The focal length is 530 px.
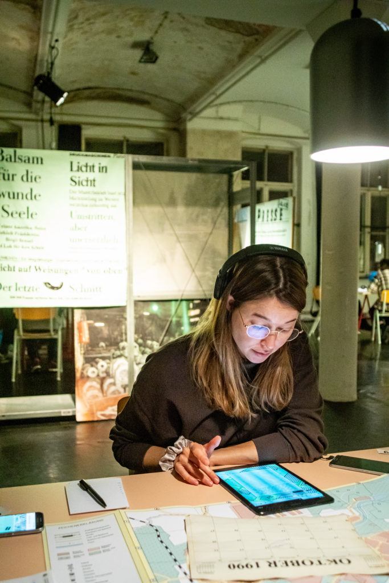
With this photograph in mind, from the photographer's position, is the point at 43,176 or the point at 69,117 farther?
the point at 69,117

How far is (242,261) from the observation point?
1708 millimetres

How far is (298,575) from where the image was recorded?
1012 millimetres

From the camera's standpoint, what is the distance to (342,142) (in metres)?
1.25

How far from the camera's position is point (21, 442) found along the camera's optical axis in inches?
161

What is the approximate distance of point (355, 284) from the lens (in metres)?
5.04

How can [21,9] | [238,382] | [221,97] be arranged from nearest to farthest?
[238,382] < [21,9] < [221,97]

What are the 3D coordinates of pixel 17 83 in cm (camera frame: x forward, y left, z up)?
(714, 237, 279)

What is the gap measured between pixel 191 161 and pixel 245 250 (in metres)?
2.91

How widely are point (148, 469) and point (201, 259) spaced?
335 cm

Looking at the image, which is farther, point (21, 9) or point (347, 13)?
point (21, 9)

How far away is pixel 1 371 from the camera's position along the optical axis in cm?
611

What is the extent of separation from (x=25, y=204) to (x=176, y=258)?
1.41 m

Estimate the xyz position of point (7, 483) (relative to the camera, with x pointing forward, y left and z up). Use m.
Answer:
(3.34, 1.17, -1.20)

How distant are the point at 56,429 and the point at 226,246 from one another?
2193 mm

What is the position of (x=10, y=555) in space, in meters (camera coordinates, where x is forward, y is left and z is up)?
(1.08, 0.37, -0.54)

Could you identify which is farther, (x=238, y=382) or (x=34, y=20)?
(x=34, y=20)

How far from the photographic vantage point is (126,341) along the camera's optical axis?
4.64 meters

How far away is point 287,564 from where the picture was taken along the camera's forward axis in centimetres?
104

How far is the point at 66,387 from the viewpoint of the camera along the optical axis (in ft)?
18.4

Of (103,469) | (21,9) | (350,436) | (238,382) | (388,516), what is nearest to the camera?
(388,516)

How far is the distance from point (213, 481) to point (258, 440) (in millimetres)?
260

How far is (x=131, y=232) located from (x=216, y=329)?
109 inches
